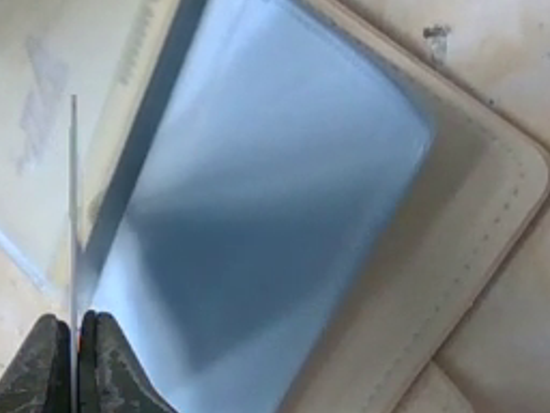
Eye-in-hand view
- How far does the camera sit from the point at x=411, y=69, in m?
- It's 0.160 m away.
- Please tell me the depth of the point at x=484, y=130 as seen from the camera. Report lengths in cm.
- 15.2 cm, roughly.
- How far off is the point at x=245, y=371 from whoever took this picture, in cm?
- About 17.9 cm from the camera.
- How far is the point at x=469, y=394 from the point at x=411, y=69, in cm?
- Roughly 5.4 cm in a straight line.
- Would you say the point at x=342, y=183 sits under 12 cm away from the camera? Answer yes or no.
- No.
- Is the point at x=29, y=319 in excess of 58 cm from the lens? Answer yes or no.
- No.
